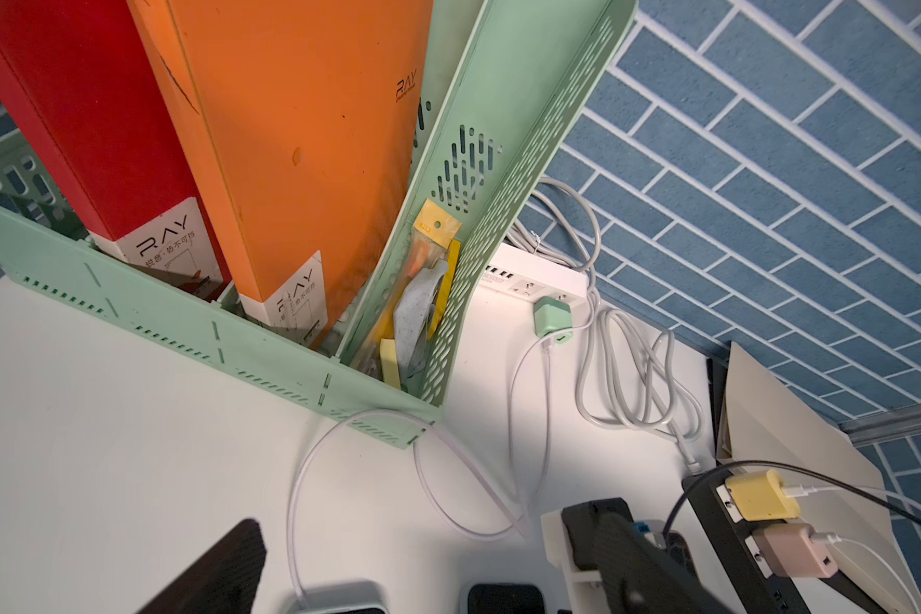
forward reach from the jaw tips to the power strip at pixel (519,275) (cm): 33.6
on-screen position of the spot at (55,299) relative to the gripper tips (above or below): above
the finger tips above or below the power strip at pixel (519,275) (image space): below
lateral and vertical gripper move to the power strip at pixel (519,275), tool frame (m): right by 0.108 and down by 0.052
